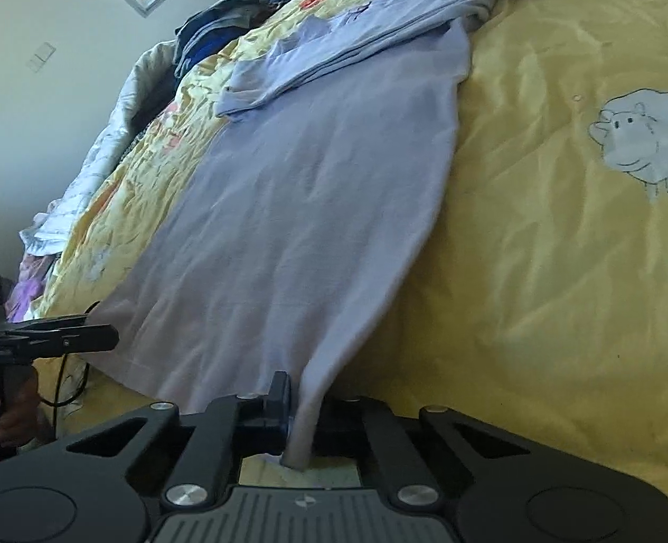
(1) What distance is there between the light switch at (41, 56) and the spot at pixel (411, 45)? A rough figure will do. Not visible? Then just say "none".
Solution: 2289 mm.
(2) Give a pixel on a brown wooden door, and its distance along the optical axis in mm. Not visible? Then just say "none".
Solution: none
(3) Can you measure the spot at pixel (460, 31) to the spot at pixel (197, 340)? A rough figure will do.
Solution: 284 mm.
(4) What is the depth value of the bed at (546, 262)? A rough figure will do. Not visible? Then just say "none".
Solution: 131 mm.
(5) what's the real distance the spot at pixel (133, 381) to the spot at pixel (515, 346)
A rough figure will do.
Solution: 232 mm.
